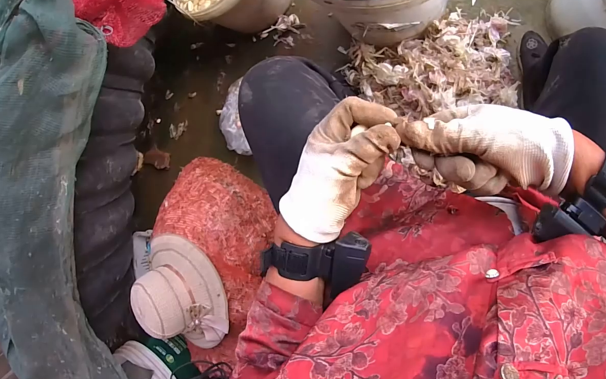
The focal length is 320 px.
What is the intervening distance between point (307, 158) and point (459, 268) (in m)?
0.162

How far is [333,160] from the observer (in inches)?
10.64

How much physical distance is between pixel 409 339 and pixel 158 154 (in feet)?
3.455

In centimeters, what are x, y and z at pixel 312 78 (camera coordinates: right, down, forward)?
(0.6, -13.9, 38.2)

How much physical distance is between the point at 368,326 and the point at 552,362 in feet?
0.426

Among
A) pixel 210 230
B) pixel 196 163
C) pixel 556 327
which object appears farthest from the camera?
pixel 196 163

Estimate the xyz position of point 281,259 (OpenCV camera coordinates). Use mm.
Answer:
(-23, 67, 304)

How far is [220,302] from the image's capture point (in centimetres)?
69.8

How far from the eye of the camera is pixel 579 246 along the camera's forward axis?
15.6 centimetres

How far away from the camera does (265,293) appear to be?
312mm

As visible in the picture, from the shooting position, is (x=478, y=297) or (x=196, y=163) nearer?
(x=478, y=297)

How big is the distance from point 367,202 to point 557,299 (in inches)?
9.58

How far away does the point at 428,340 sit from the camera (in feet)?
0.533

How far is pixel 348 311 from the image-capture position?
0.778ft

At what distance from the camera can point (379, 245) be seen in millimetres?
327

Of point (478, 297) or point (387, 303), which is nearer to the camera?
point (478, 297)

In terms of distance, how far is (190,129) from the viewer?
1.009 m

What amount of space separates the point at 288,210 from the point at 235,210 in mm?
486

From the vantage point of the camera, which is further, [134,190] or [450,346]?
[134,190]

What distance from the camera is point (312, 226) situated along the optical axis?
290 millimetres

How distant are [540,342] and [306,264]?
0.219m

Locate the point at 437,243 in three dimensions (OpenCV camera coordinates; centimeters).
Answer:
(12.9, 5.2, 28.4)

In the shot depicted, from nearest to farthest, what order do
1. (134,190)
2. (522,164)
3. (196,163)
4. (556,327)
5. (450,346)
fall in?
(556,327)
(450,346)
(522,164)
(196,163)
(134,190)
